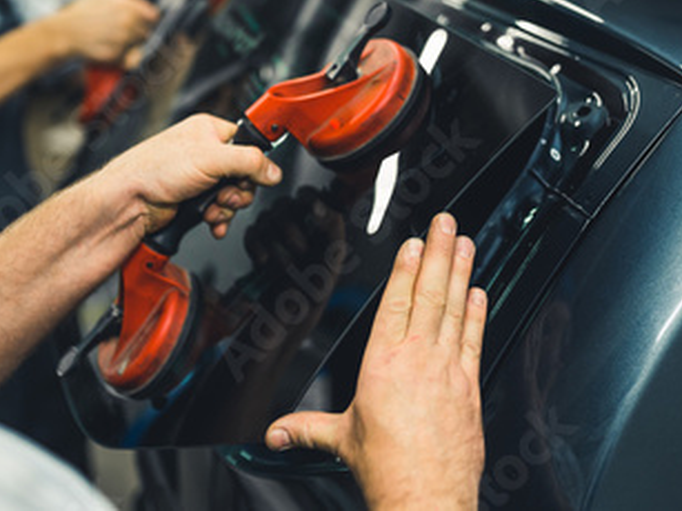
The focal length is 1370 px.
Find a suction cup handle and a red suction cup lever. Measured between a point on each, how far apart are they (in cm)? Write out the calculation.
Suction cup handle: at (201, 201), depth: about 111.2 cm
Red suction cup lever: at (278, 114), depth: about 104.7 cm
Gap in the image plane: about 9.5 cm
Depth gap = 111.2 - 104.7 = 6.5 cm
Straight-line distance = sqrt(gap in the image plane^2 + depth gap^2) = sqrt(9.5^2 + 6.5^2) = 11.5 cm
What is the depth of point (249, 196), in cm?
111.7
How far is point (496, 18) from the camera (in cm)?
110.5
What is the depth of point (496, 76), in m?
1.016
